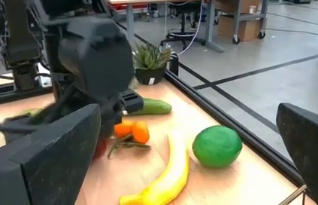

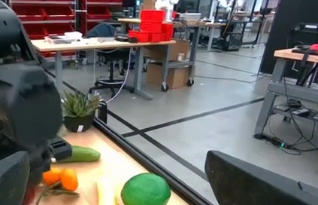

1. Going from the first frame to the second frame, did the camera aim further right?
Yes
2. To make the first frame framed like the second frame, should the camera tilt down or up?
Up
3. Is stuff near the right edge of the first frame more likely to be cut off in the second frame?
No
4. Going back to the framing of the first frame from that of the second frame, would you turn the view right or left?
Left
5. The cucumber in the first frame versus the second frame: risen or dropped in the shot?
Risen
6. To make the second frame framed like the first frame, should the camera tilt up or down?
Down
